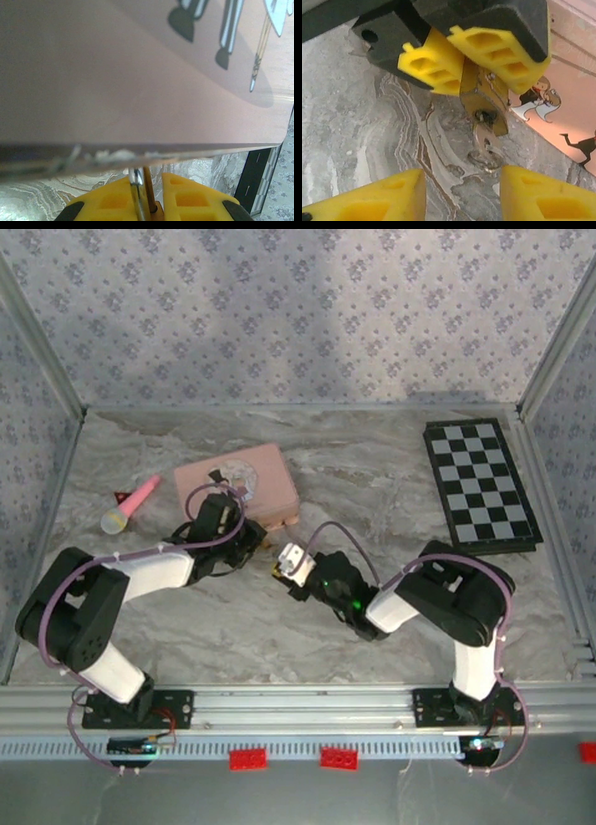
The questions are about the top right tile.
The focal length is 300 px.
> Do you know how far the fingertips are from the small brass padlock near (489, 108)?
Approx. 2.7 centimeters
